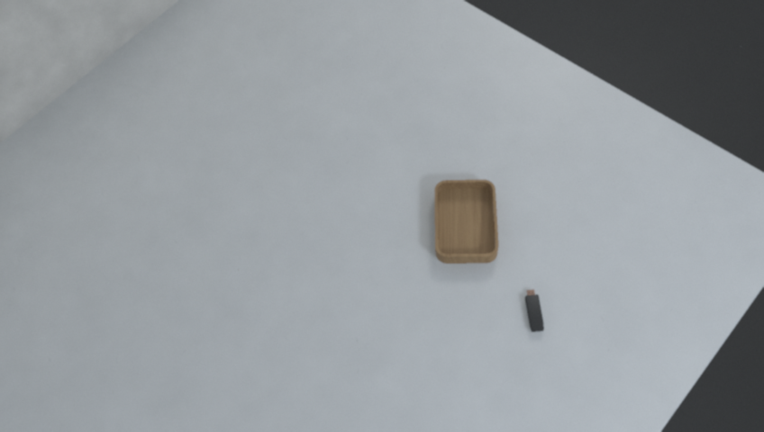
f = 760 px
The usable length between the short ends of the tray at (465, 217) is 8.9 centimeters.
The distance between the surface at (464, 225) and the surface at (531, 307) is 11.9 centimeters.
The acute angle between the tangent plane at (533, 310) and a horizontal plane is 1°.
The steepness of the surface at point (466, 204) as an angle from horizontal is 0°.
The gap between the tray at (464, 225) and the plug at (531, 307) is 4.9 centimeters.
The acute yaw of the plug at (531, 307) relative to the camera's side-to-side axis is 86°.
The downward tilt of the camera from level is 61°.
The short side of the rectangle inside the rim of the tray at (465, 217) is 6.1 centimeters.
